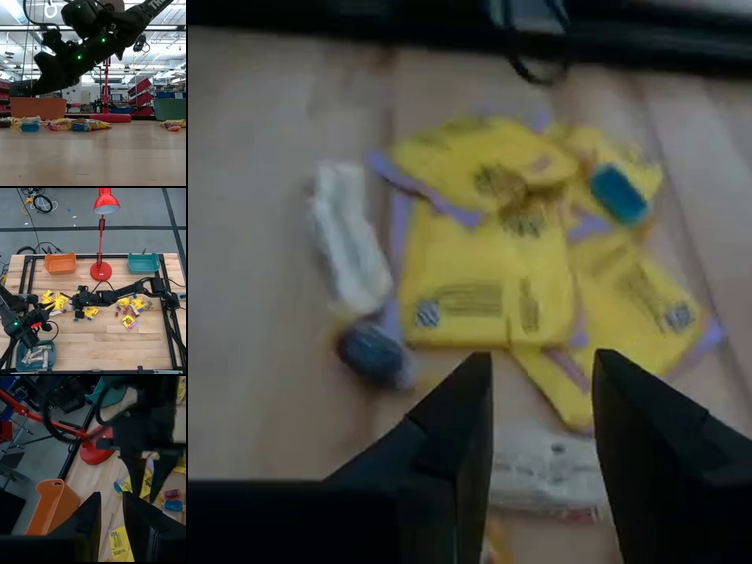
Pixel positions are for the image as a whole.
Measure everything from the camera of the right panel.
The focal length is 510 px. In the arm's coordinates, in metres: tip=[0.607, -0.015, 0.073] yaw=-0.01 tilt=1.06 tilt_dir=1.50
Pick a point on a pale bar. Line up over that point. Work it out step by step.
Pale bar: at (341, 235)
Where the gripper would land: (488, 486)
Gap right in the picture ≈ -0.061 m
Gap up in the picture ≈ 0.088 m
Picture right, in the arm's axes = (cos(yaw), sin(yaw)) = (cos(-0.01), sin(-0.01)) = (1.000, -0.010)
Picture up, in the arm's axes = (-sin(yaw), cos(yaw)) = (0.010, 1.000)
Move = gap right · picture right + gap up · picture up = -0.061 · (1.000, -0.010) + 0.088 · (0.010, 1.000) = (-0.060, 0.089) m
New position = tip + move = (0.607, -0.015) + (-0.060, 0.089) = (0.547, 0.074) m
Length of the move = √((-0.060)² + 0.089²) = 0.107 m
Lined up already (within 0.02 m)? 0.107 ≥ 0.02, so no
